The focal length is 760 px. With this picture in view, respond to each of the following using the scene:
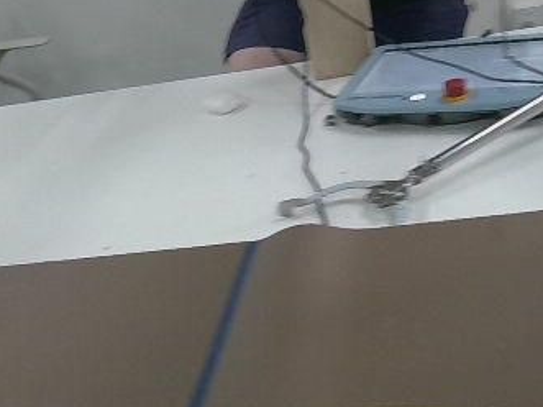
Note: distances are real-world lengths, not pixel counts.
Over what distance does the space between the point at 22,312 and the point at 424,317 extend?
1.075ft

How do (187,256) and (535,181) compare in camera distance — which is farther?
(535,181)

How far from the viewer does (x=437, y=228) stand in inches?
23.51

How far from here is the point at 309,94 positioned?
1.177 m

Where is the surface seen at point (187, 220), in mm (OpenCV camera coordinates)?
(-100, 21, 923)

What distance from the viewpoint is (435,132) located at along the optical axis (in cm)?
96.3

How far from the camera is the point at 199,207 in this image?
3.100 feet

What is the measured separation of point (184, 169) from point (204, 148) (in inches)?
2.27

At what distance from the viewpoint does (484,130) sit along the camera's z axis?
33.40 inches

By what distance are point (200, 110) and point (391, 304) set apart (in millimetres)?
746

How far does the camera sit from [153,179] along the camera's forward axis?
41.12 inches

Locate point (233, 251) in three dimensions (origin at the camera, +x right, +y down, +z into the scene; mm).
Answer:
(-31, 40, 636)

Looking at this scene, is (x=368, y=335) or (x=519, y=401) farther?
(x=368, y=335)

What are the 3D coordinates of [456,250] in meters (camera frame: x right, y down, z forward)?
(0.139, 0.035, 0.568)

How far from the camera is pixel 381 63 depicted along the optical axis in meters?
1.119

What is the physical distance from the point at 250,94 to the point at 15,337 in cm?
70.6

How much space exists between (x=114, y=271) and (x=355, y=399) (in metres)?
0.273

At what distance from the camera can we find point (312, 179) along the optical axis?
0.932 metres

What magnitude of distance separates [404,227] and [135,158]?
598 mm

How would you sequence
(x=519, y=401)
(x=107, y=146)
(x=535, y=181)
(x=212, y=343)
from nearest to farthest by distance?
(x=519, y=401) → (x=212, y=343) → (x=535, y=181) → (x=107, y=146)

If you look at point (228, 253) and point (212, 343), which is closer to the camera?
point (212, 343)

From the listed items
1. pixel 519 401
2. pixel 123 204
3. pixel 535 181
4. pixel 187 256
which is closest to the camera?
pixel 519 401

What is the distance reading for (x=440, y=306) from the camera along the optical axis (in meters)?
0.516
